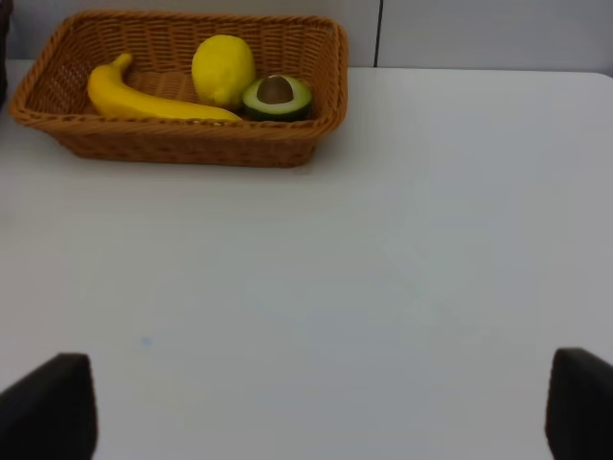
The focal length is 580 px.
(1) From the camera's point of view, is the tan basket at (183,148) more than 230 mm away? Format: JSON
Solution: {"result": true}
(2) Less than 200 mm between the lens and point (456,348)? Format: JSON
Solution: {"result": false}
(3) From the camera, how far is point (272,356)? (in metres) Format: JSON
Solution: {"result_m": 0.411}
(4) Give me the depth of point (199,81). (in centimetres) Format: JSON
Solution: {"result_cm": 55.6}
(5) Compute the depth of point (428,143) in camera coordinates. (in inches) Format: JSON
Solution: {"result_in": 22.7}
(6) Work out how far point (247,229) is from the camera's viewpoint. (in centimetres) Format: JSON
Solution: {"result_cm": 49.6}
